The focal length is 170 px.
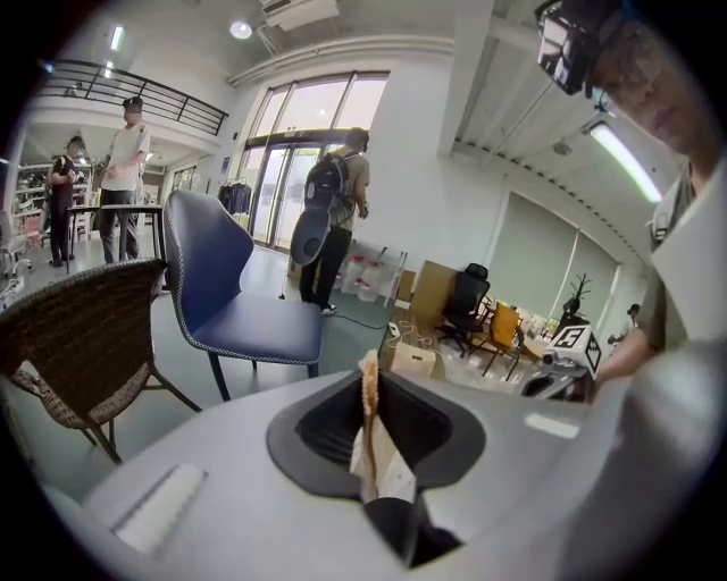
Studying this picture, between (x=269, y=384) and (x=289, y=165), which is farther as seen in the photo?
(x=289, y=165)

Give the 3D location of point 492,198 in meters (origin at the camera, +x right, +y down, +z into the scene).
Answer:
(1.880, -1.391, 2.101)

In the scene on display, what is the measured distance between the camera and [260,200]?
3.31m

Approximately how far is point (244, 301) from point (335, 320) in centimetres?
107.8

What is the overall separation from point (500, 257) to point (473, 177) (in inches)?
51.51

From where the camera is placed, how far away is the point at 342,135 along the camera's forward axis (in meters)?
2.55

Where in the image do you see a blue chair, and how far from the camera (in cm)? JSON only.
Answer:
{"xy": [227, 295], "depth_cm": 55.3}

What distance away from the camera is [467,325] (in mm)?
2036

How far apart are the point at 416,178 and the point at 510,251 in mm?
1886

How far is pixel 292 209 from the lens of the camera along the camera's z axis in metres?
3.21

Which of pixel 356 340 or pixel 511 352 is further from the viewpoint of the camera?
pixel 511 352

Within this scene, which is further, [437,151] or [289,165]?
[289,165]

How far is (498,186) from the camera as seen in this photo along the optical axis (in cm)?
203.1

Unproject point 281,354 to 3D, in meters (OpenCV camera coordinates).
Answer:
(-0.238, 0.178, 0.422)

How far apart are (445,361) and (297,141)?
15.418 ft

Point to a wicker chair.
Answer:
(80, 340)

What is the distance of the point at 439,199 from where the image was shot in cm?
230.8

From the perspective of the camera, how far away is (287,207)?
3.23 metres

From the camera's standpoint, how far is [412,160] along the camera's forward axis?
2.24m
